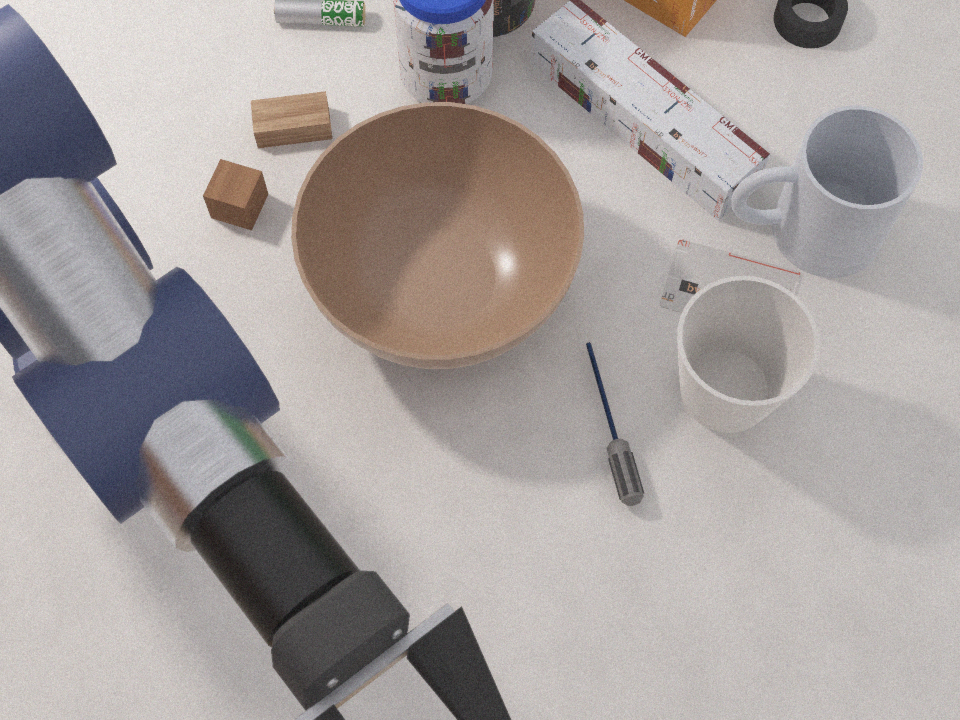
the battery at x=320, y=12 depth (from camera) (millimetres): 985
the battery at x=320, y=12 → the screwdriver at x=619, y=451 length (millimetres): 395
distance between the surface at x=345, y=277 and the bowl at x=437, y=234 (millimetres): 74
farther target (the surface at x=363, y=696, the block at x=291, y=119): block at x=291, y=119
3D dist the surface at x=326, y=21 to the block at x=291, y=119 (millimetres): 94
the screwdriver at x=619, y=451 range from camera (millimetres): 853
